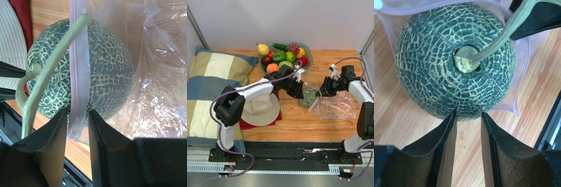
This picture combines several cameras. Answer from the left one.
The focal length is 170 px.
Straight-line range from the fingertips to the zipper located at (77, 58): 5 cm.
